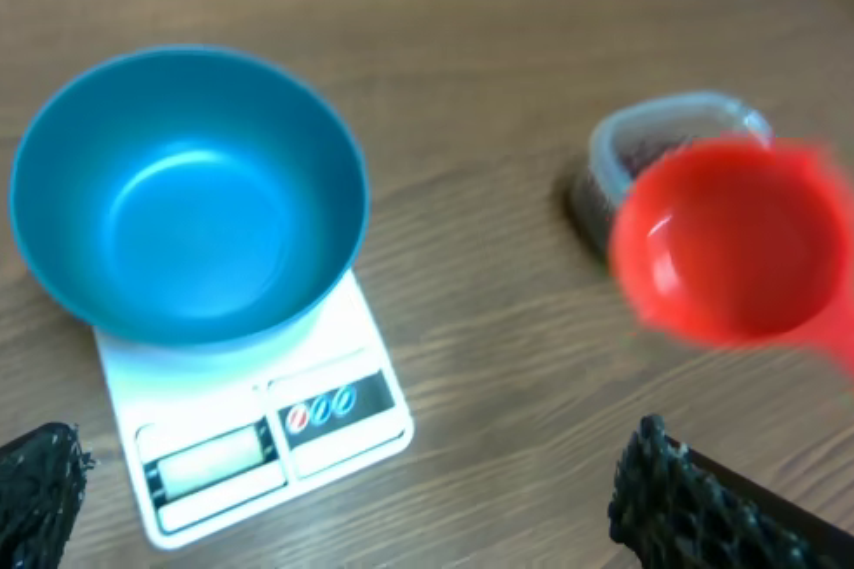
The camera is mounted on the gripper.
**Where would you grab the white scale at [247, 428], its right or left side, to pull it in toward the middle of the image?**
right

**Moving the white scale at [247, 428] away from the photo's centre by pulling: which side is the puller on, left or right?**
left

